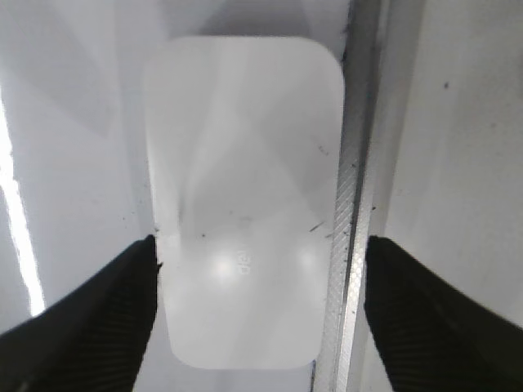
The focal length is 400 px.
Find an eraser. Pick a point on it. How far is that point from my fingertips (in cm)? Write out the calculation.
Where the fingertips would meet: at (259, 264), depth ≈ 12.1 cm
Eraser: at (245, 221), depth ≈ 13.3 cm
Ahead = object depth - fingertip depth = 13.3 - 12.1 = 1.2 cm
Right of the fingertips ≈ -0.5 cm
Down from the fingertips ≈ -1.2 cm
Distance = √(ahead² + right² + down²) = √(1.2² + (-0.5)² + (-1.2)²) = 1.8 cm
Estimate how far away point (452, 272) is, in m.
0.182
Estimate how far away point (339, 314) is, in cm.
18.9
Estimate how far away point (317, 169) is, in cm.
12.6
